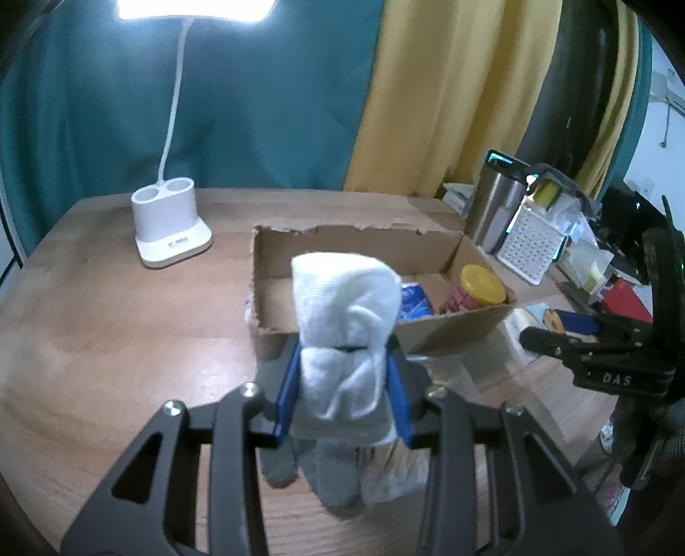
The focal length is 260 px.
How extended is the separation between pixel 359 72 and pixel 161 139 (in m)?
0.37

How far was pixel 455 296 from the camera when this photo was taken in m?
0.26

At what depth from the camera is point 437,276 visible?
340 millimetres

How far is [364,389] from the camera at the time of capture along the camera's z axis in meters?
0.10

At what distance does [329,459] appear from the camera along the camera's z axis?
145 mm

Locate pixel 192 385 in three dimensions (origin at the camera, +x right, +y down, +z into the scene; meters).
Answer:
(-0.121, 0.088, 0.175)

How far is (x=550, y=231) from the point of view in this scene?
32.2cm

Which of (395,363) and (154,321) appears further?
(154,321)

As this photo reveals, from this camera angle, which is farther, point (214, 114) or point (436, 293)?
point (214, 114)

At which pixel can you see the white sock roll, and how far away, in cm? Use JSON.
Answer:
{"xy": [345, 325], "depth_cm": 10.0}

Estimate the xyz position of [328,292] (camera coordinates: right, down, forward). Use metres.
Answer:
(-0.005, 0.006, 0.098)

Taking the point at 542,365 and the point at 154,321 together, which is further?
the point at 542,365

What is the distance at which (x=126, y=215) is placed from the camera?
324 mm

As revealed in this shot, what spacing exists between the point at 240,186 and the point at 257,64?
237 millimetres

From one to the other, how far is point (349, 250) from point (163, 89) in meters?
0.41

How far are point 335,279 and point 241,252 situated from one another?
25.2 cm

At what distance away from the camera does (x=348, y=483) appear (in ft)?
0.44

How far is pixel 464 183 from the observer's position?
60.4 centimetres
